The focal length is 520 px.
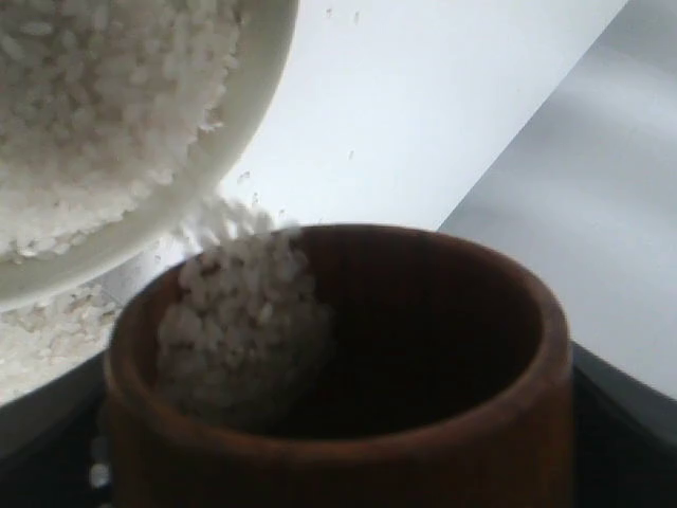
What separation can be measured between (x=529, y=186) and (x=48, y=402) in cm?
61.7

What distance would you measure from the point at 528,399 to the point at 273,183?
0.217 meters

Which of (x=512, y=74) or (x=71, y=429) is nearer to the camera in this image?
(x=71, y=429)

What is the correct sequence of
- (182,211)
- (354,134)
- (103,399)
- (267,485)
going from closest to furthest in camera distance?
(267,485) < (103,399) < (182,211) < (354,134)

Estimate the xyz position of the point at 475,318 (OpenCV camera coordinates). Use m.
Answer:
(0.029, 0.018, 0.110)

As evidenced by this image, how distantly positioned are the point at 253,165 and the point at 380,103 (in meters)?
0.095

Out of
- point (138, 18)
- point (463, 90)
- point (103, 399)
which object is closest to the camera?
point (103, 399)

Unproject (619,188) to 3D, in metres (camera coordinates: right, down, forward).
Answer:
(0.317, -0.050, 0.592)

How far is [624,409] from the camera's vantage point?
76 mm

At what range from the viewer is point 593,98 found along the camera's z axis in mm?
623

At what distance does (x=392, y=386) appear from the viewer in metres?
0.124

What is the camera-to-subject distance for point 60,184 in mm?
122

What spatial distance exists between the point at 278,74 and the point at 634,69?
0.611 meters

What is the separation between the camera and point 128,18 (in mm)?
112

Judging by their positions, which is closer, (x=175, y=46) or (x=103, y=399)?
(x=103, y=399)

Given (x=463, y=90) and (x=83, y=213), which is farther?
(x=463, y=90)

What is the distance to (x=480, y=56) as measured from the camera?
0.369 meters

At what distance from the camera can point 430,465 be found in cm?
6.0

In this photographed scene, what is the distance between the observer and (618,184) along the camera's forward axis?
0.593 meters

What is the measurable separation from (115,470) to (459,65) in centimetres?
33.3

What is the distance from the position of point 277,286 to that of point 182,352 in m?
0.024

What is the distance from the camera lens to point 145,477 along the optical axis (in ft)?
0.228

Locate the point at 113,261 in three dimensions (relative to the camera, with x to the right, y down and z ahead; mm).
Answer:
(-60, 8, 140)
